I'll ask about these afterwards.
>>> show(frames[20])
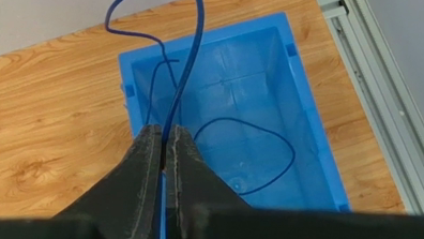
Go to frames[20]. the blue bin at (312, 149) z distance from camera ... 0.40 m
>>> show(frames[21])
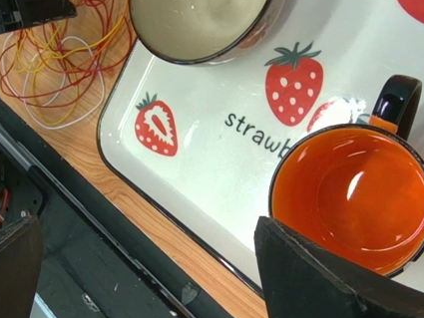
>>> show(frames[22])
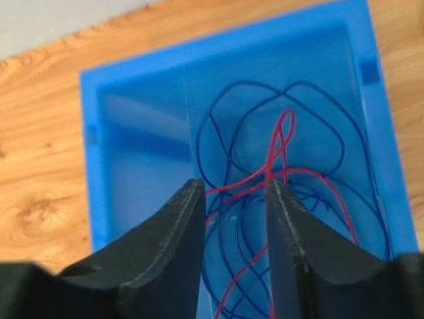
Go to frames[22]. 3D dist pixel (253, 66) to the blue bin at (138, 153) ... 0.09 m
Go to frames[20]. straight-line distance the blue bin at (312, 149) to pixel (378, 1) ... 0.25 m
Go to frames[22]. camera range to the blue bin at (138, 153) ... 0.25 m
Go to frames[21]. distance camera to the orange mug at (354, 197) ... 0.32 m
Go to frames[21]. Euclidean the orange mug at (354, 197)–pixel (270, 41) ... 0.14 m
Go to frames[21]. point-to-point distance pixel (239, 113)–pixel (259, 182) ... 0.06 m
